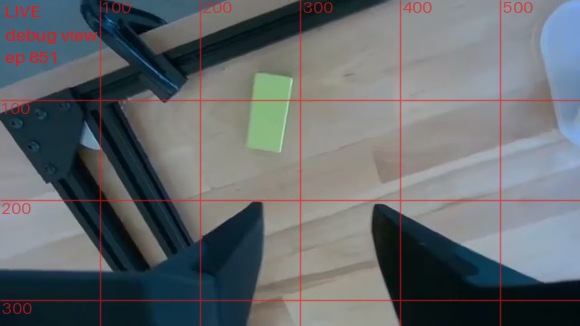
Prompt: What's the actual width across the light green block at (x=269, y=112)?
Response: 2.9 cm.

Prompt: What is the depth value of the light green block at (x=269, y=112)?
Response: 23.2 cm.

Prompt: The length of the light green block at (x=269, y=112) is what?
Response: 6.0 cm.

